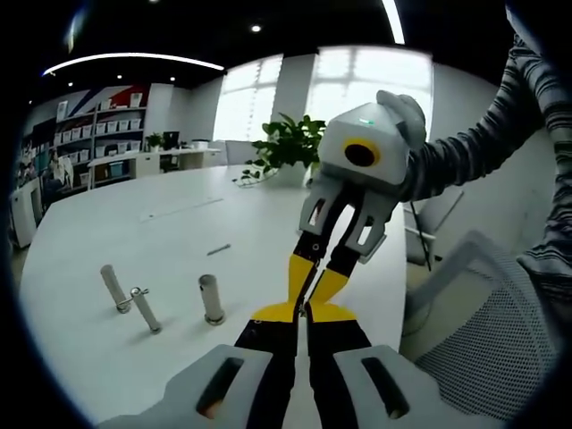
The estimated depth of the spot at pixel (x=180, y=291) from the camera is 21.7 centimetres.
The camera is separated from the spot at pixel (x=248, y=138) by 325.5 centimetres.
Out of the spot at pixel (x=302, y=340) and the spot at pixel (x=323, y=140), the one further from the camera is the spot at pixel (x=302, y=340).
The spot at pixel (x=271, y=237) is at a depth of 41.1 centimetres.
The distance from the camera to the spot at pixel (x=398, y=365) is 4.4 centimetres.
